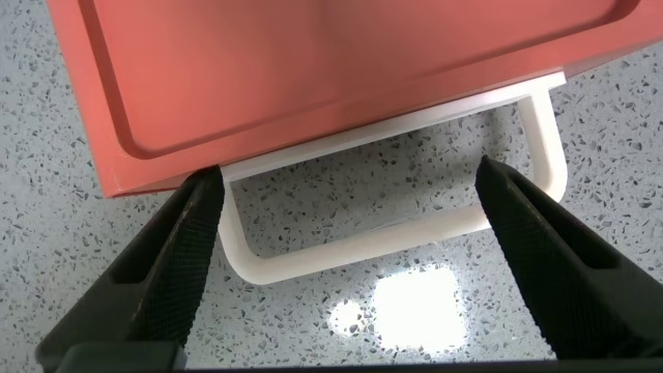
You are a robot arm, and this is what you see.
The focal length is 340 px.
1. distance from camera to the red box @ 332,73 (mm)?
Somewhere near 106 millimetres.
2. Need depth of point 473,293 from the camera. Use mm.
Around 182 millimetres.
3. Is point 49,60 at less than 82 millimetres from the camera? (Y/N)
N.
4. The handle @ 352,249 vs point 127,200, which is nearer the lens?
I'd say the handle @ 352,249.
